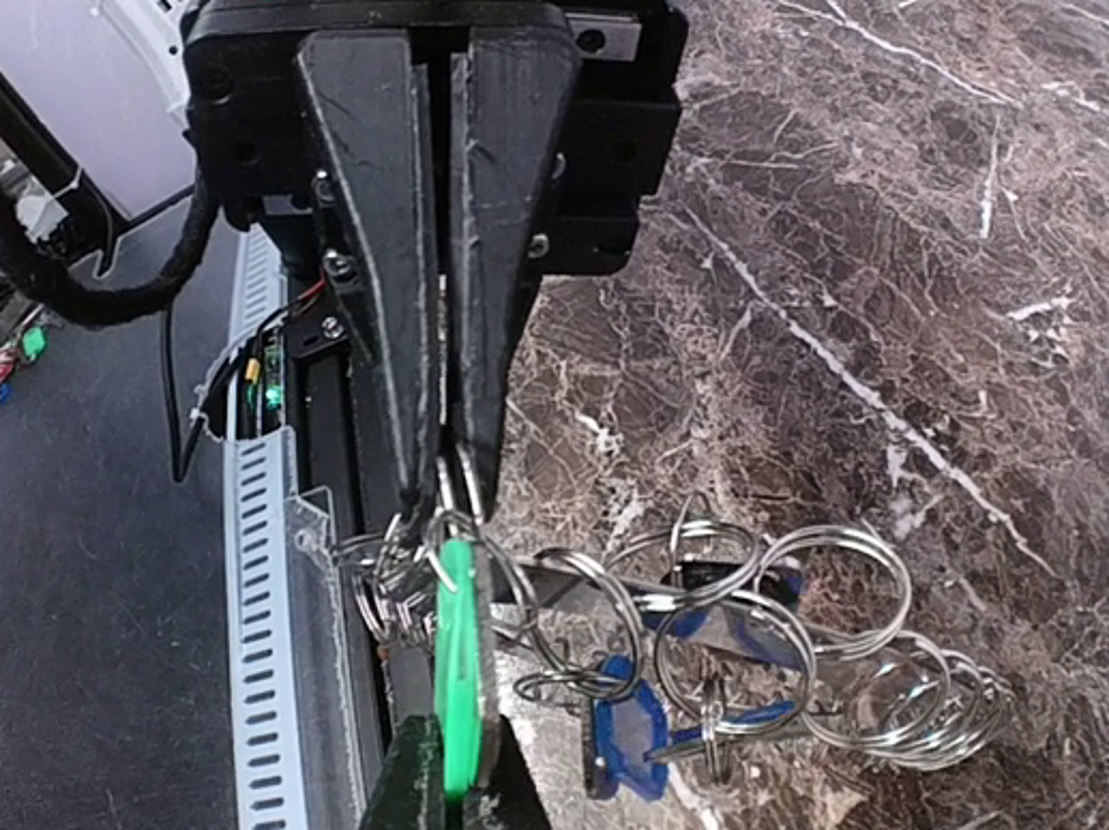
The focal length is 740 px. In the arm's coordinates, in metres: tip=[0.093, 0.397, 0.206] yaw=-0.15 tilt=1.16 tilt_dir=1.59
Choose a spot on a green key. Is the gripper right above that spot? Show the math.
Green key: at (460, 661)
Spot straight below the gripper: (641, 821)
Offset right in the picture: about 0.008 m (measured parallel to the ground, though from here the point appears left of the landing spot)
Offset up in the picture: about 0.007 m
Picture right, in the arm's axes = (cos(yaw), sin(yaw)) = (cos(-0.15), sin(-0.15)) = (0.989, -0.149)
Picture up, in the arm's axes = (-sin(yaw), cos(yaw)) = (0.149, 0.989)
Move = offset right * picture right + offset up * picture up = 0.008 * (0.989, -0.149) + 0.007 * (0.149, 0.989) = (0.009, 0.006) m
Target = tip + move = (0.093, 0.397) + (0.009, 0.006) = (0.102, 0.403) m
Length of the move = sqrt(0.009^2 + 0.006^2) = 0.011 m
Lined up (within 0.02 m)? 0.011 < 0.02, so yes
